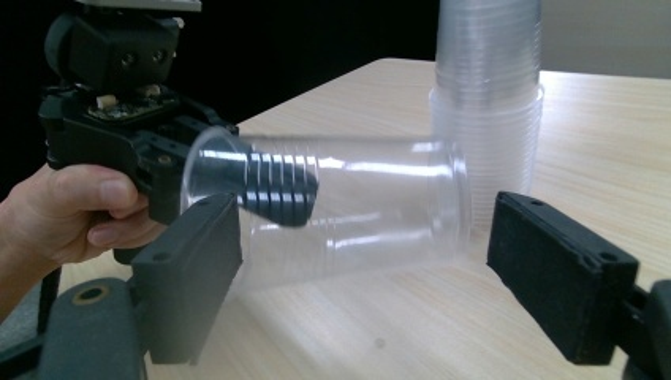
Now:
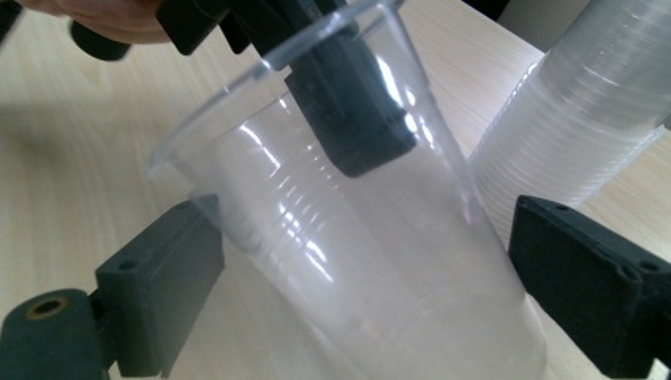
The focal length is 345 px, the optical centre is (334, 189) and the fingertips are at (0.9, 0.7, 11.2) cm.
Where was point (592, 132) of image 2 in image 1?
[496, 117]
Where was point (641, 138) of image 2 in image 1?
[535, 99]
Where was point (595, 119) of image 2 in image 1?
[492, 108]
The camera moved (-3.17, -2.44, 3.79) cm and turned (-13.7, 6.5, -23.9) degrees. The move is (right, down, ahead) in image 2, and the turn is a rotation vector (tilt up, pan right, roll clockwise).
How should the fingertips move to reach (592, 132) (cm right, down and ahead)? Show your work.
Same point in image 1: (496, 117)
Lens distortion: small
With the camera's turn undone = (496, 117) rotated by (13.7, -6.5, 23.9) degrees = (491, 100)
Shift in x = 491 - 592 = -101 px
Pixels from centre = 491 - 334 = 157 px
Depth = (focal length * move right - pixels from centre * move ahead) / shift = (345 * (-3.17) - 157 * 3.79) / (-101) = (-1093.65 - 595.03) / (-101) = -1688.68 / (-101) = 16.7 cm
Right of the camera = (x - centre x) * depth / focal length = (592 - 334) * 16.7 / 345 = 12.5 cm
Down from the camera = (y - centre y) * depth / focal length = (132 - 189) * 16.7 / 345 = -2.8 cm
From the fingertips = (right, down, depth) - fingertips = (12.5, -2.8, 16.7) - (0.9, 0.7, 11.2) = (11.6, -3.5, 5.5) cm
Between the fingers? no
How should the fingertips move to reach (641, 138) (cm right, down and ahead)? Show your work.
Same point in image 1: (535, 99)
Lens distortion: small
With the camera's turn undone = (535, 99) rotated by (13.7, -6.5, 23.9) degrees = (532, 100)
Shift in x = 532 - 641 = -109 px
Pixels from centre = 532 - 334 = 198 px
Depth = (focal length * move right - pixels from centre * move ahead) / shift = (345 * (-3.17) - 198 * 3.79) / (-109) = (-1093.65 - 750.42) / (-109) = -1844.07 / (-109) = 16.9 cm
Right of the camera ~ 15.2 cm
Down from the camera ~ -2.5 cm
From the fingertips = (right, down, depth) - fingertips = (15.2, -2.5, 16.9) - (0.9, 0.7, 11.2) = (14.3, -3.2, 5.7) cm
Between the fingers? no
